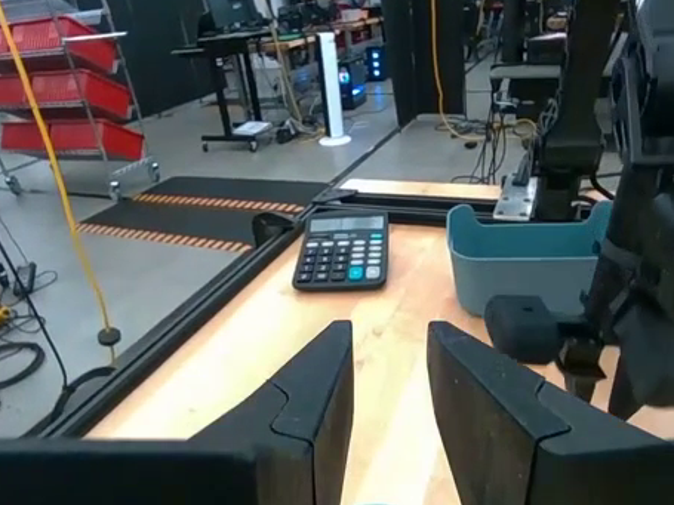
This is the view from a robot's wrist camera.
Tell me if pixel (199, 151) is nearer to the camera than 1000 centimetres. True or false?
true
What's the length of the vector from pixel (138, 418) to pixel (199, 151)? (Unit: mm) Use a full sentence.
The actual distance between pixel (138, 418) and pixel (199, 151) is close to 4681 millimetres.
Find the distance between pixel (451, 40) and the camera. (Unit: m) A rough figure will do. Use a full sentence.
In camera coordinates, pixel (451, 40) has a depth of 4.42 metres.
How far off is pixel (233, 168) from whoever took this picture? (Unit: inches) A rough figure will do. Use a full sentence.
The camera sees pixel (233, 168) at a depth of 167 inches.
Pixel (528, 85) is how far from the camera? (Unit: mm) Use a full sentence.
Measured from the camera, pixel (528, 85) is 1066 millimetres away.
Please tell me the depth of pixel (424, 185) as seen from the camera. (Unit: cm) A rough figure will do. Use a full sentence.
The range from the camera to pixel (424, 185) is 89 centimetres.
